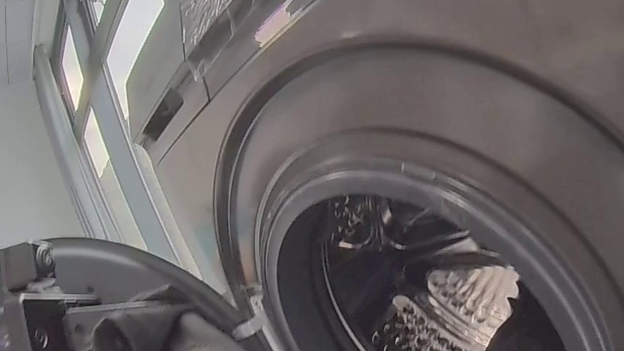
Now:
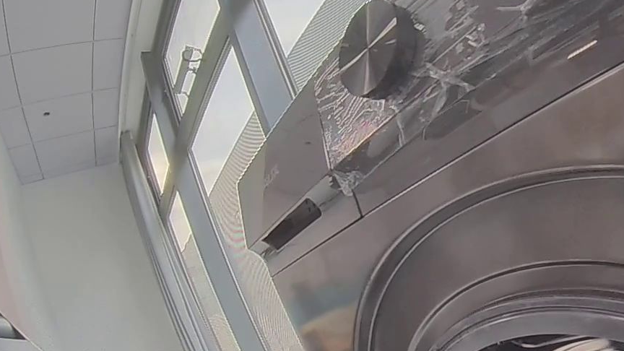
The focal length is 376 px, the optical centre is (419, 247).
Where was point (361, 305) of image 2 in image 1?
[216, 186]
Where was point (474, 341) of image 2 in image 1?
[294, 207]
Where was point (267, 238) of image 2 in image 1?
[146, 129]
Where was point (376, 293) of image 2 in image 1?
[226, 172]
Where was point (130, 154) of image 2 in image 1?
[43, 70]
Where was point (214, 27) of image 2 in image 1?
out of view
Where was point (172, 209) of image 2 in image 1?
[87, 128]
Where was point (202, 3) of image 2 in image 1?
out of view
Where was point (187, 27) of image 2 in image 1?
out of view
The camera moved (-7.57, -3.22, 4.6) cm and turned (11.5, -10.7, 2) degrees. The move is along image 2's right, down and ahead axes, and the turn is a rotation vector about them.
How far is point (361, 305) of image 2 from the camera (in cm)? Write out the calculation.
Match in image 1: (216, 186)
Lens distortion: too large to triangulate
Depth by eye ≈ 30.4 cm
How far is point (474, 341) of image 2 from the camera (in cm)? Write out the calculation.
Match in image 1: (294, 207)
Lens distortion: small
With the camera's turn undone = (294, 207) rotated by (-11.5, 10.7, -2) degrees = (368, 286)
Disparity in x = 368 - 474 = -106 px
Pixels from centre = 368 - 419 = -51 px
Depth = (focal length × move right - pixels from centre × move ahead) / disparity = (376 × (-7.57) - (-51) × 4.6) / (-106) = (-2846.32 - (-234.6)) / (-106) = -2611.72 / (-106) = 24.6 cm
